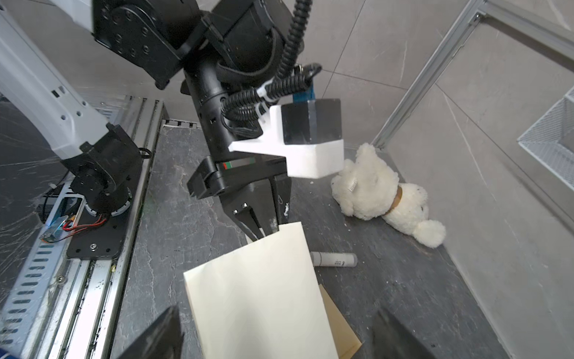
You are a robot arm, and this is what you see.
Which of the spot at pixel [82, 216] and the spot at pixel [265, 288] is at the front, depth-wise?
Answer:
spot at pixel [265, 288]
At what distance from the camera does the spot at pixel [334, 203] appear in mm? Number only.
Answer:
619
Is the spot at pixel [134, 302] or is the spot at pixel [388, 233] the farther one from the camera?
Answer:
spot at pixel [388, 233]
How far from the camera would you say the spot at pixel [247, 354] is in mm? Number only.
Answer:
171
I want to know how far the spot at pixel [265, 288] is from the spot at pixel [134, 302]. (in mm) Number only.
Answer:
296
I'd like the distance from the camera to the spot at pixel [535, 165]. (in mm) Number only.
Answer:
516
